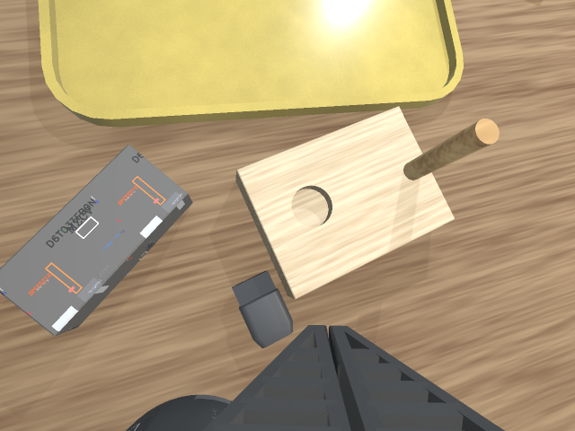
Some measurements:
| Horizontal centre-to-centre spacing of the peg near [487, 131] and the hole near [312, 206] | 0.065m |
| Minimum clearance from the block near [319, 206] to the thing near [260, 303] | 0.004m |
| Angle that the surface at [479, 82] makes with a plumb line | 90 deg |
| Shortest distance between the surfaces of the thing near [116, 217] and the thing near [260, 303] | 0.049m |
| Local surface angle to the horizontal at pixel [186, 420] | 88 deg |
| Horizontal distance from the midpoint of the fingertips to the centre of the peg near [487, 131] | 0.108m |
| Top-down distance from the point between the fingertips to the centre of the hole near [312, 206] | 0.056m |
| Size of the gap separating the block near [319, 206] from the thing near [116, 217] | 0.028m |
